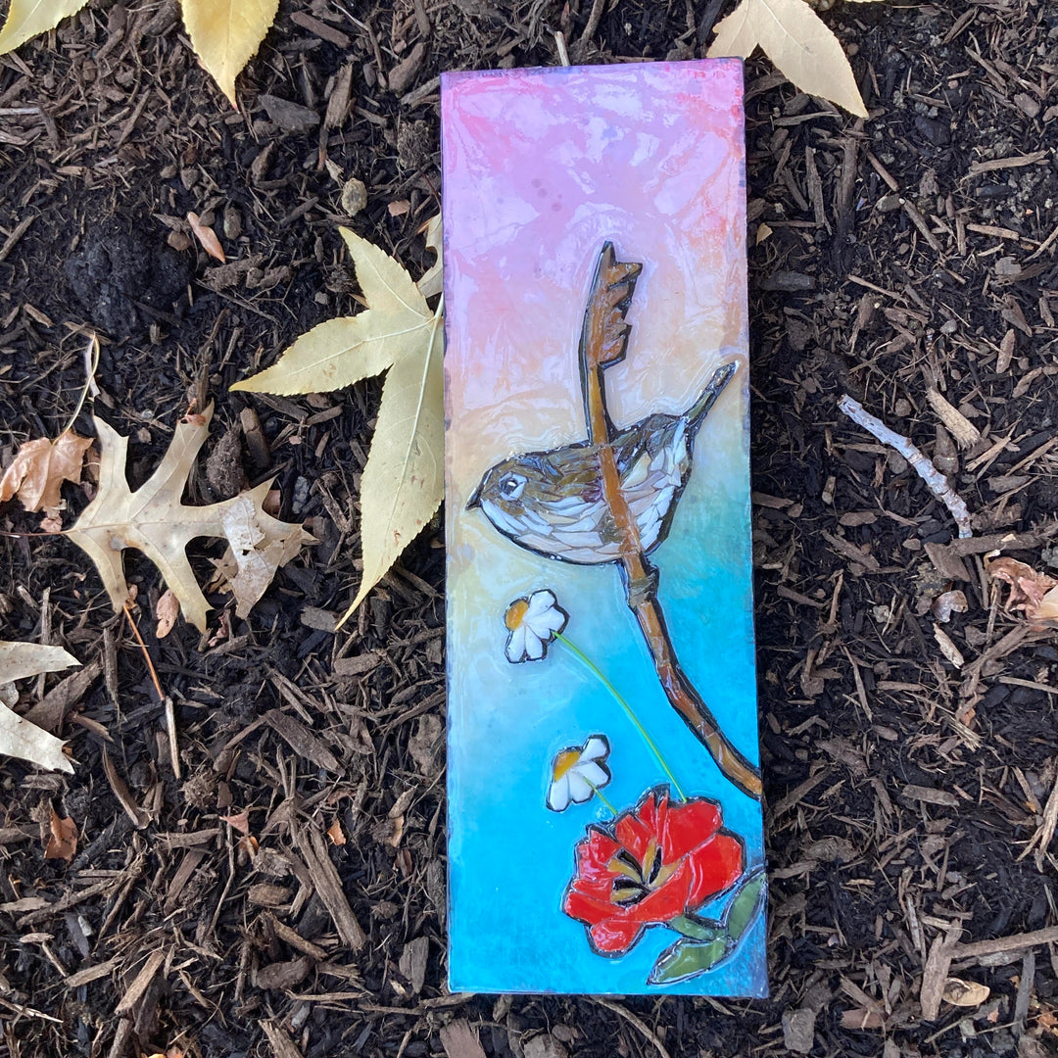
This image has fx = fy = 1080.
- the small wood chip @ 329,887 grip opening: 0.9 cm
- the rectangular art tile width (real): 9.7 cm
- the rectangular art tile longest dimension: 29.8 cm
